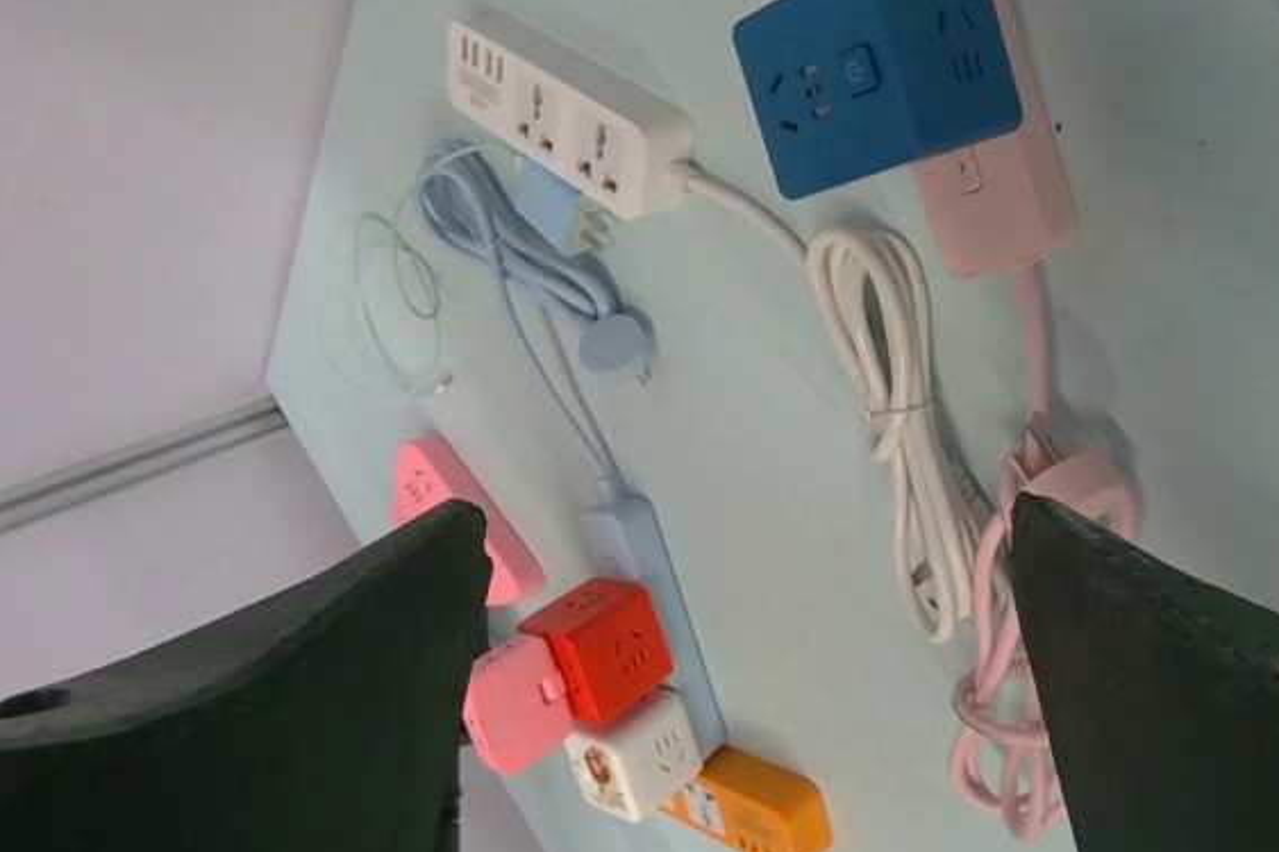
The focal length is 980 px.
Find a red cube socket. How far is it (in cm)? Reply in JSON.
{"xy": [598, 625], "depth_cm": 55.1}
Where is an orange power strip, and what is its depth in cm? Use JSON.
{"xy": [746, 803], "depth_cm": 58.0}
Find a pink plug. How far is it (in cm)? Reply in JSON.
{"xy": [432, 473], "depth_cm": 74.2}
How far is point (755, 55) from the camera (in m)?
0.305
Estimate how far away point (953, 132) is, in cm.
28.7
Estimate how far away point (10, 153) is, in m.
0.573
